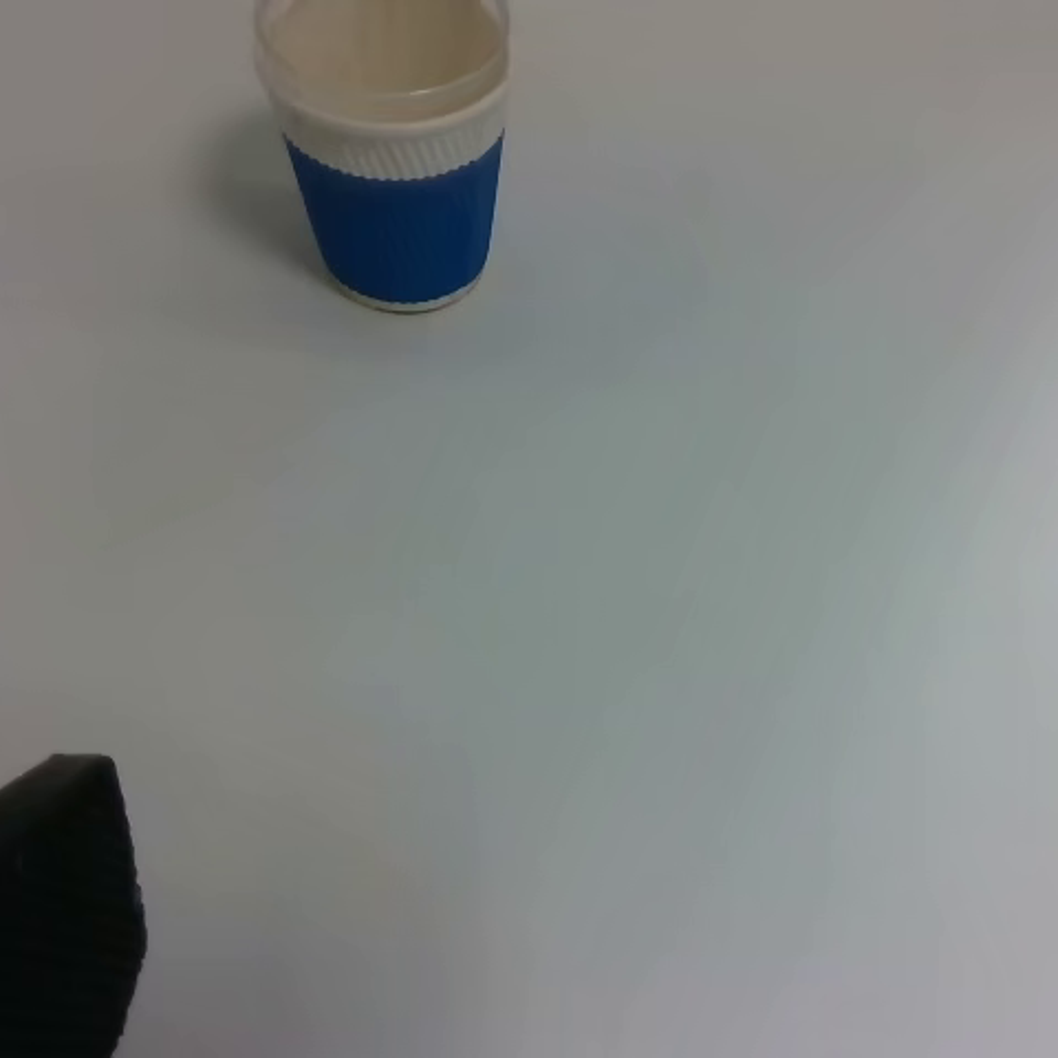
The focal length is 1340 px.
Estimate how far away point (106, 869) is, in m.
0.112
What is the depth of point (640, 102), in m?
0.444
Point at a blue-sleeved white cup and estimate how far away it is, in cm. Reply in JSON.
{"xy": [389, 230], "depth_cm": 34.4}
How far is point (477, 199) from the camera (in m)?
0.352
